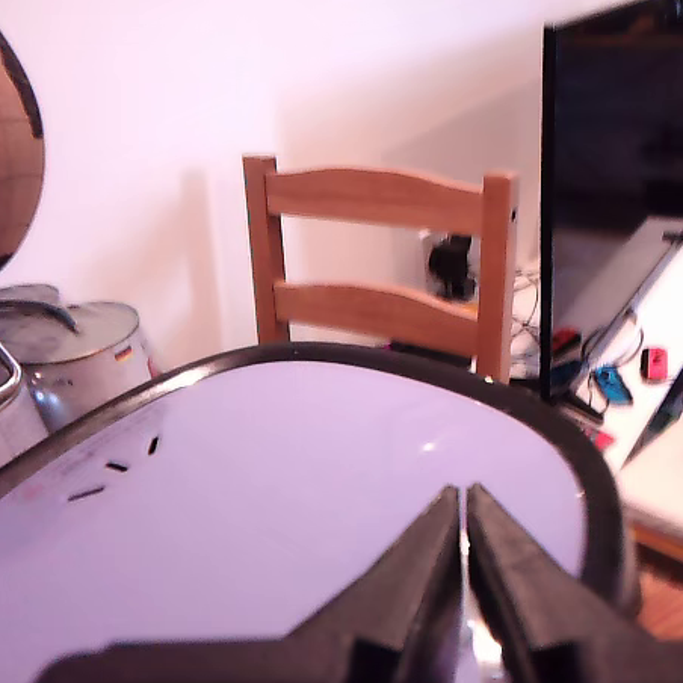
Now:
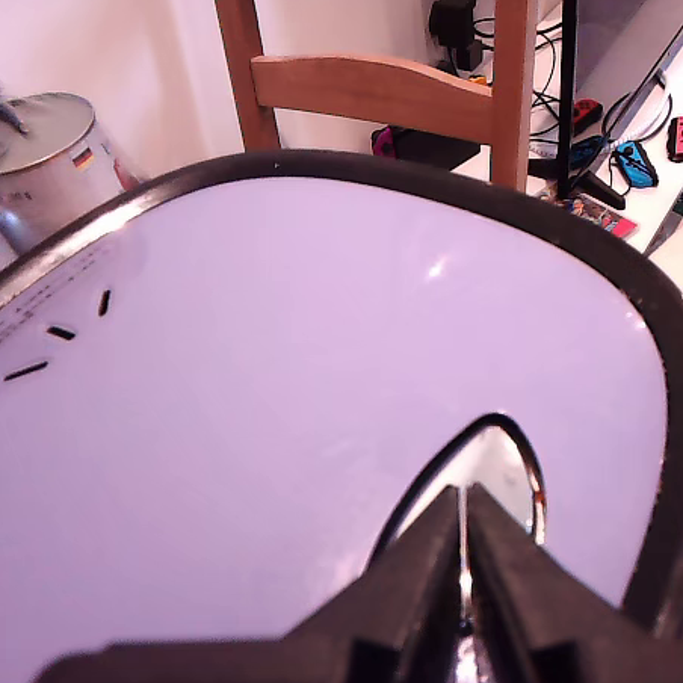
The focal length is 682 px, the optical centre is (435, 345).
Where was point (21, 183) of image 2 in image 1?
[67, 371]
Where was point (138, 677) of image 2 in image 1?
on the gripper
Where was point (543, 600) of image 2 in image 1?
on the gripper
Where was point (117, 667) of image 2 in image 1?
on the gripper
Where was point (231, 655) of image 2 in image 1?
on the gripper
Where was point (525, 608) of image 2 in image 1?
on the gripper
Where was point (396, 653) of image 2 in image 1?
on the gripper
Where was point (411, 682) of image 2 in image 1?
on the gripper
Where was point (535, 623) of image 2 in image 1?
on the gripper
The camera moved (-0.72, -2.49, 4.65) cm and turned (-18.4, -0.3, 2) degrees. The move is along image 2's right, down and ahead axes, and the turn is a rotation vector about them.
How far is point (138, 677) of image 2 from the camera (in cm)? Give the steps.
Same point in image 1: it moves with the camera, so can't triangulate
Estimated depth ≈ 5.5 cm
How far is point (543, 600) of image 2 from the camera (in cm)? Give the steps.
Same point in image 1: it moves with the camera, so can't triangulate
Estimated depth ≈ 8.7 cm
